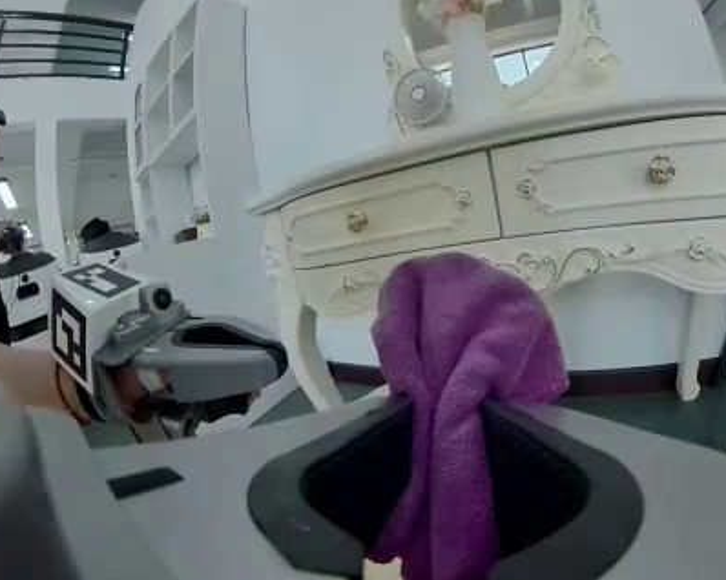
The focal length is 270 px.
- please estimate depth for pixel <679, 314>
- 439 millimeters.
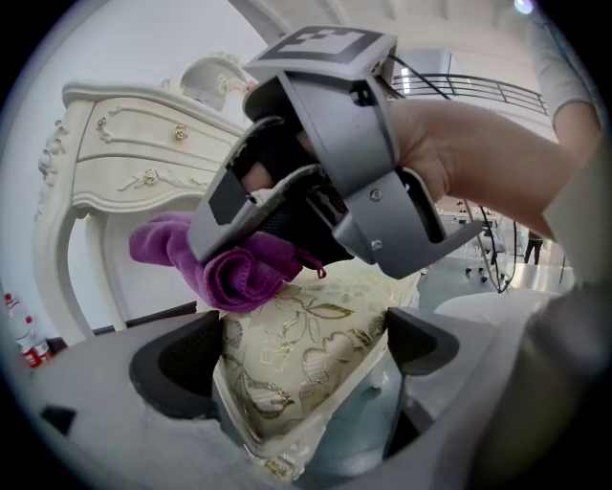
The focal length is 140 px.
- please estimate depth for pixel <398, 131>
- 61 millimeters.
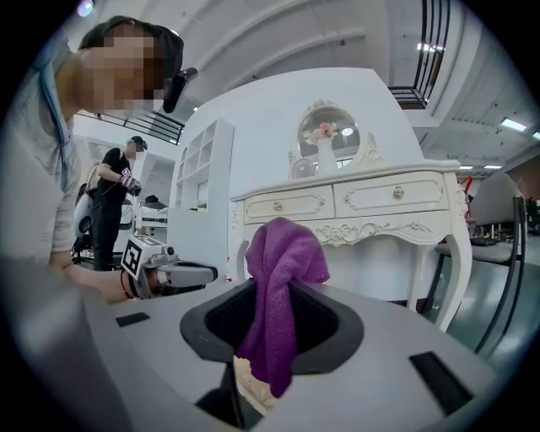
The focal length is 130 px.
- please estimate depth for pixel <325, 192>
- 425 millimeters.
